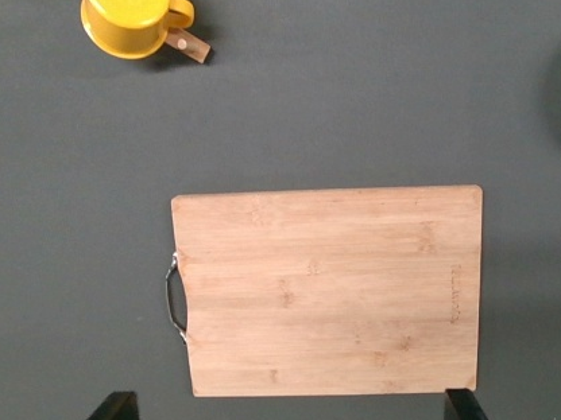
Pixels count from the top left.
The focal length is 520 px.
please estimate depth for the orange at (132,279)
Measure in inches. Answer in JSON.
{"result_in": null}
So how far away from us is the bamboo cutting board at (328,291) in this picture in inches? Answer in JSON.
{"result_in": 22.6}
Estimate depth: the spot at (385,76). Measure in inches. Answer in JSON.
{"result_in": 21.0}
